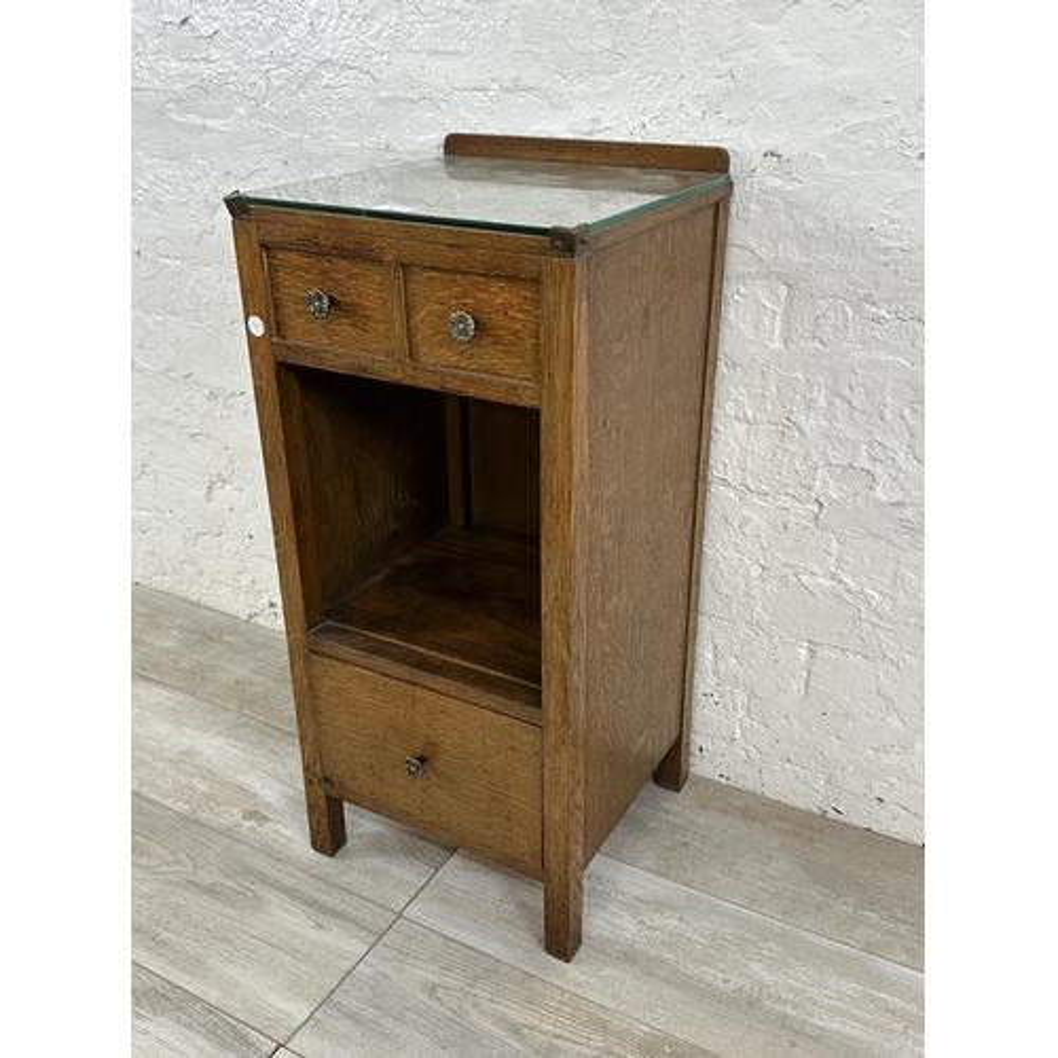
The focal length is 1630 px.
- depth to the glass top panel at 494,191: 1.55 m
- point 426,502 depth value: 1.87 m
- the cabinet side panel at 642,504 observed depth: 1.60 m
